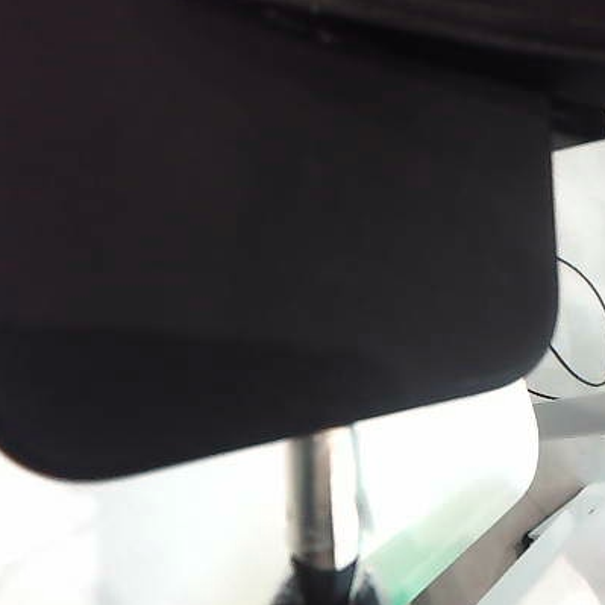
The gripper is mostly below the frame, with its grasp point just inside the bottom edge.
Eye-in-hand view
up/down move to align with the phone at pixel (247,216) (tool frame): Up by 51 mm.
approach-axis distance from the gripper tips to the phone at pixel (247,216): 13 mm.
